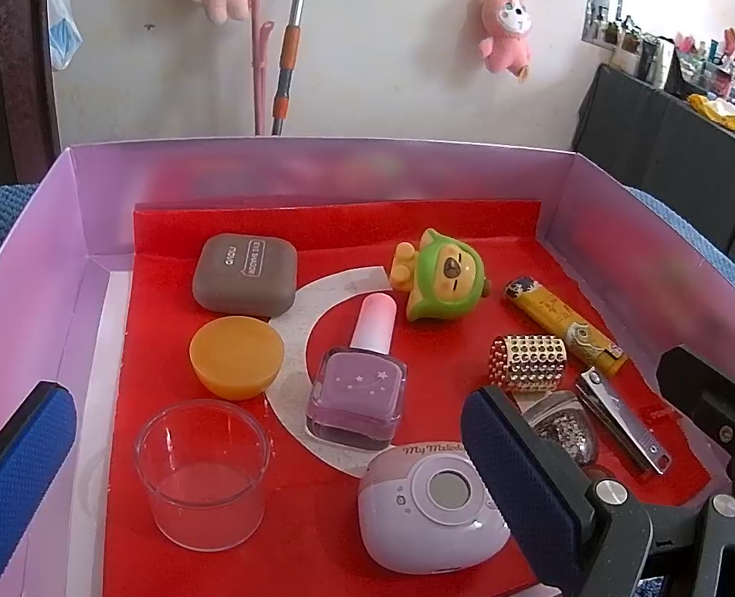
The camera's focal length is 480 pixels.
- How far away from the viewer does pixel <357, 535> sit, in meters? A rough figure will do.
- 0.14 meters
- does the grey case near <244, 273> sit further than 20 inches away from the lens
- nope
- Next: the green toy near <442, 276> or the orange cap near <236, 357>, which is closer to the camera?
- the orange cap
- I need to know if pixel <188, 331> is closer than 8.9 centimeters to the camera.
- nope
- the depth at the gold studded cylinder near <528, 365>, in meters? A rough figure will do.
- 0.19 meters
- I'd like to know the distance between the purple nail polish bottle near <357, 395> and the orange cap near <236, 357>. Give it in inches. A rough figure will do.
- 2 inches
